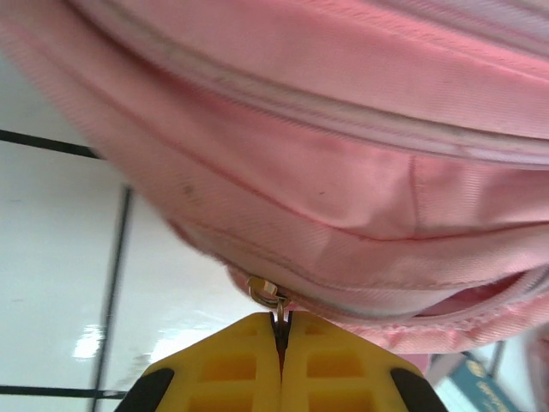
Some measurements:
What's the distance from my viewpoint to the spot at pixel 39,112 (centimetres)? 12.5 centimetres
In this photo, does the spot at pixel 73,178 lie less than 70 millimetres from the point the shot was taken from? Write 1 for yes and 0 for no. 0
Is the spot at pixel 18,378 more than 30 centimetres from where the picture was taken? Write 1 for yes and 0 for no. 0
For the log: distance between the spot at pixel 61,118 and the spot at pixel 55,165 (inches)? 0.7 inches
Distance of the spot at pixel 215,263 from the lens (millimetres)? 146 millimetres
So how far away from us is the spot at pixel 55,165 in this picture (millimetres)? 128 millimetres
